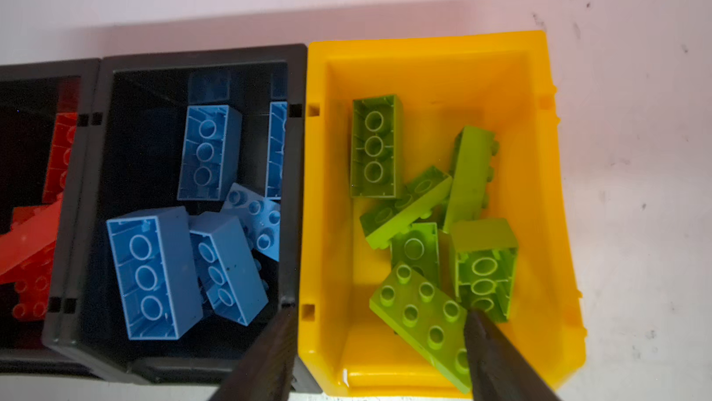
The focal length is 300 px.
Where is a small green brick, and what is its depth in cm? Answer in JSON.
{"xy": [386, 222], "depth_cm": 18.1}
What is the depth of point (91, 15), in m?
0.27
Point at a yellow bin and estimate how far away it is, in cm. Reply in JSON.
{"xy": [477, 80], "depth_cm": 17.4}
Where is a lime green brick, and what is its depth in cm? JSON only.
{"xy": [485, 248], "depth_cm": 15.0}
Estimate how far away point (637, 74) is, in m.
0.21
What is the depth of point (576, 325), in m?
0.12
